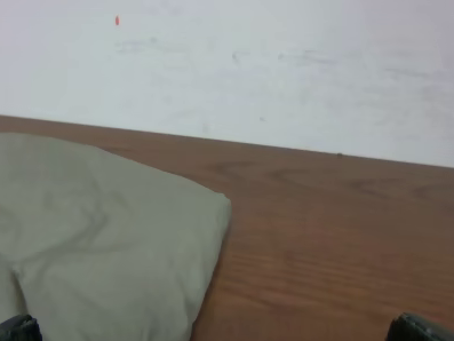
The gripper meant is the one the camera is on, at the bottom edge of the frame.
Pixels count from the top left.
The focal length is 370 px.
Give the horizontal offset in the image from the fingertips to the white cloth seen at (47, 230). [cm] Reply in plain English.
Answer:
Lining my fingers up with the white cloth seen at (47, 230) takes a sideways move of 13.4 centimeters to the left.
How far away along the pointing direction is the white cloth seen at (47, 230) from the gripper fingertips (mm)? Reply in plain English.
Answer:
The fingertips would draw level with the white cloth seen at (47, 230) after a forward move of 183 millimeters.
